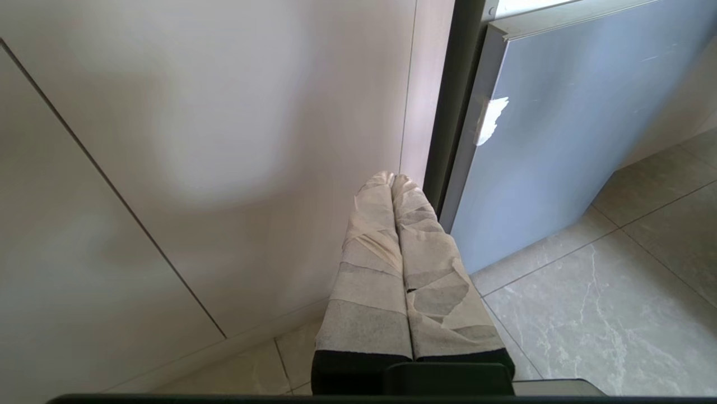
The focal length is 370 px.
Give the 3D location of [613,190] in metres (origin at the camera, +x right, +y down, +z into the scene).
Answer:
(0.949, -0.062, 1.340)

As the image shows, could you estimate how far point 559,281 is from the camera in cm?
110.6

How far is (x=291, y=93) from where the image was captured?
0.46m

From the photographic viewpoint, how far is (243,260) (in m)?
0.65

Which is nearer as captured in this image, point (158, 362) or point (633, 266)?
point (158, 362)

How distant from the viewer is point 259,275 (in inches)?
27.76

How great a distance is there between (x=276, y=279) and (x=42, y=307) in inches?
14.57

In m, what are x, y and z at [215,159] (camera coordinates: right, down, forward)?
(-0.185, -0.062, 0.471)

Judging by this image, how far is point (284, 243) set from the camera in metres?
0.68

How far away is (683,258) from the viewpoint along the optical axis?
1.16 metres

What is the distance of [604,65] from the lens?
24.70 inches

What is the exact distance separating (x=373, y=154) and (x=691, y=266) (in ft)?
3.89

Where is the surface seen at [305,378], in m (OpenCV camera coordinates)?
(-0.133, 0.427, 0.905)

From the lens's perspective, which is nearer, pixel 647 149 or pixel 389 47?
pixel 389 47

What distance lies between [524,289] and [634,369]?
325mm

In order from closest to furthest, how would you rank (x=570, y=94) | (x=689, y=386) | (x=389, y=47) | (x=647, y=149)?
(x=389, y=47), (x=570, y=94), (x=689, y=386), (x=647, y=149)

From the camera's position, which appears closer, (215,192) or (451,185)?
(215,192)

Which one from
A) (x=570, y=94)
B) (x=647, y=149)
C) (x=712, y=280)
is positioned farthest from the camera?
(x=647, y=149)

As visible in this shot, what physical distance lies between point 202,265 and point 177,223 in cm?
11.3

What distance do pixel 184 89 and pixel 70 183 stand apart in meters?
0.16

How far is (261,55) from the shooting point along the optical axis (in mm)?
409

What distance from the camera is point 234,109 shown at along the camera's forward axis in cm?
43.5

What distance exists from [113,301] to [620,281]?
1.31m
